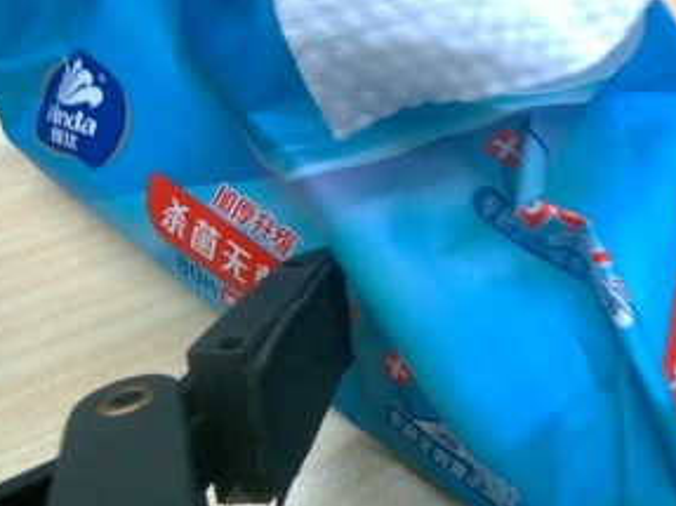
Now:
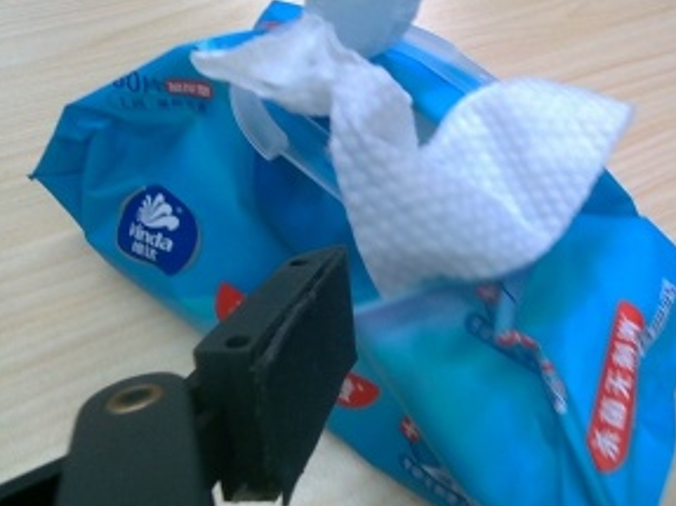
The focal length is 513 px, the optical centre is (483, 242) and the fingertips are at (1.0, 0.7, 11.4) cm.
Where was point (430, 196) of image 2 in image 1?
out of view
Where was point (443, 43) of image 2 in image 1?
out of view
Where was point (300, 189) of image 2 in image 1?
[232, 3]
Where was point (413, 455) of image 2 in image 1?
[403, 406]
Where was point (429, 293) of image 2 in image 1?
[417, 151]
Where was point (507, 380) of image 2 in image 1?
[538, 288]
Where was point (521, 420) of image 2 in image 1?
[560, 350]
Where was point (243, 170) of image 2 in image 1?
[174, 6]
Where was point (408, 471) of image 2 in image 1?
[398, 430]
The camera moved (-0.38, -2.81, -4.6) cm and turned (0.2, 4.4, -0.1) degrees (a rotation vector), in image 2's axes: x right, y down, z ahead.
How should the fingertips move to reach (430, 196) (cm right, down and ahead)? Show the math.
Same point in image 1: out of view, so can't triangulate
Estimated depth ≈ 11.1 cm
Right of the camera = (x - centre x) * depth / focal length = (430 - 483) * 11.1 / 513 = -1.1 cm
Down from the camera = (y - centre y) * depth / focal length = (196 - 242) * 11.1 / 513 = -1.0 cm
Offset = (right, down, depth) - fingertips = (-1.1, -1.0, 11.1) - (1.0, 0.7, 11.4) = (-2.1, -1.7, -0.3) cm
Between the fingers? maybe
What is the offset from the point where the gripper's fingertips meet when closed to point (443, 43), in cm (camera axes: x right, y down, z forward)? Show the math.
Same point in image 1: out of view, so can't triangulate
Estimated depth ≈ 17.3 cm
Right of the camera = (x - centre x) * depth / focal length = (443 - 483) * 17.3 / 513 = -1.3 cm
Down from the camera = (y - centre y) * depth / focal length = (43 - 242) * 17.3 / 513 = -6.7 cm
Offset = (right, down, depth) - fingertips = (-1.3, -6.7, 17.3) - (1.0, 0.7, 11.4) = (-2.3, -7.4, 5.9) cm
Between the fingers? no
